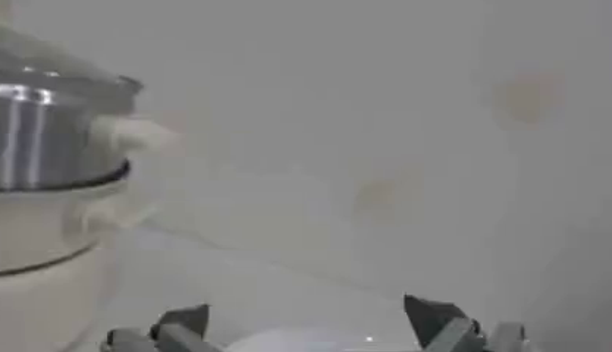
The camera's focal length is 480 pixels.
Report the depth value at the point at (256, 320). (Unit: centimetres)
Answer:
approx. 51.8 centimetres
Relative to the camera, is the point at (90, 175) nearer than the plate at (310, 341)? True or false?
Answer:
true
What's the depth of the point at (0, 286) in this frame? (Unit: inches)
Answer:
approx. 11.6 inches
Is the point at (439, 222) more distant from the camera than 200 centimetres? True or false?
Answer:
false
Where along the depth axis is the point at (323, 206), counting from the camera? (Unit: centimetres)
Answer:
approx. 68.9 centimetres
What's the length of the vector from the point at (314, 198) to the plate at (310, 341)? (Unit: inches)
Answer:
approx. 10.2 inches
